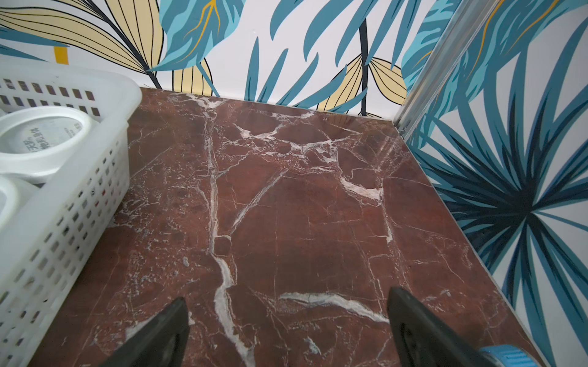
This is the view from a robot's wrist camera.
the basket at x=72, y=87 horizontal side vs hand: Left.
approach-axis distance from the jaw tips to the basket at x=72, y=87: 14 centimetres.
